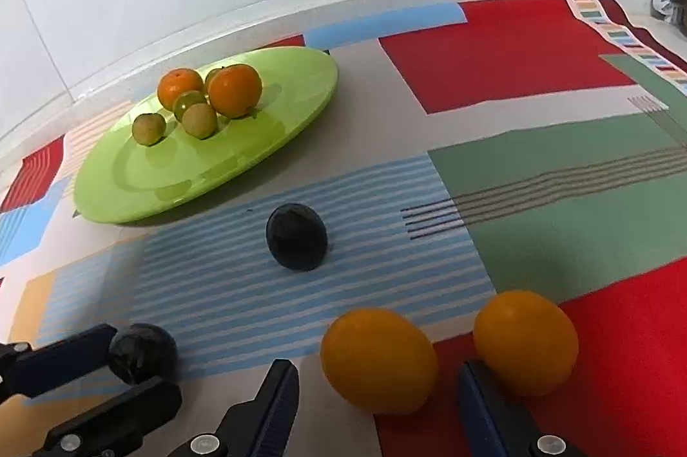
- If you ran a tape measure from the lens to each object, which of the large orange at (523, 335) or the dark purple round fruit at (298, 239) would give the larger reading?
= the dark purple round fruit
- In a mirror-image copy of the picture, is the large orange at (523, 335) farther left than the dark purple round fruit at (298, 239)?
= yes
- Relative to the large orange at (523, 335), is steering to the left a move away from or toward it?
= away from
